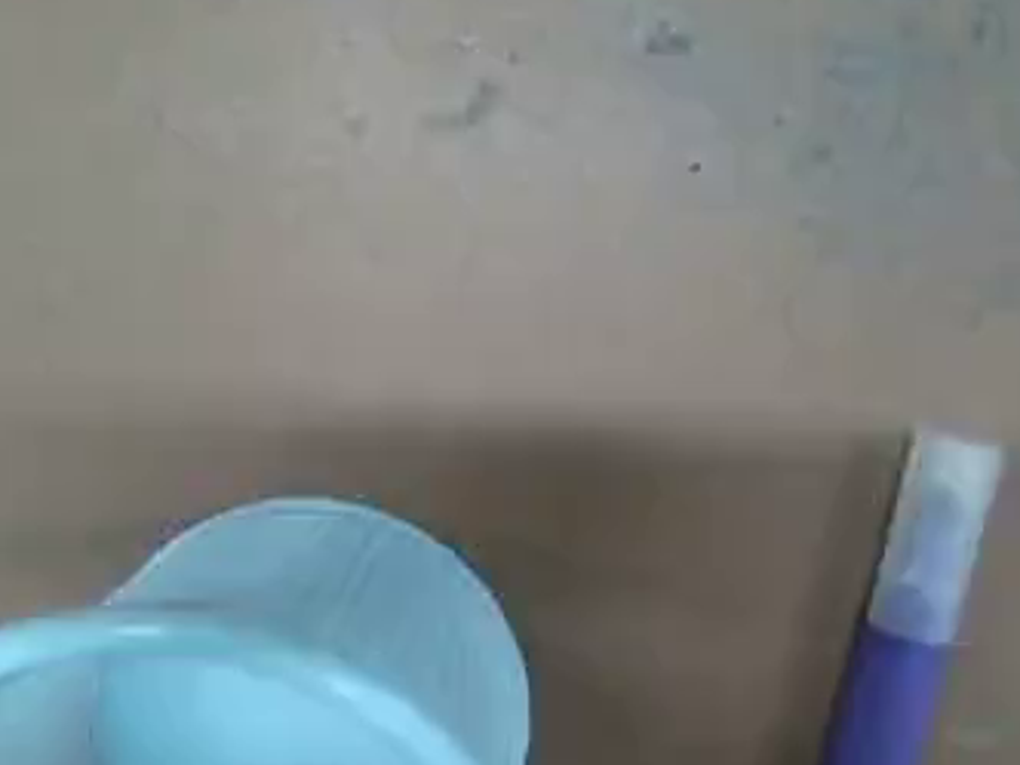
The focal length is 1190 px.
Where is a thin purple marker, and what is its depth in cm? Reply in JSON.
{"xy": [870, 738], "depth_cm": 21.5}
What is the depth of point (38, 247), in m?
0.209
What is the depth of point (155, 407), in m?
0.214
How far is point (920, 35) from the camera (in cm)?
20.0
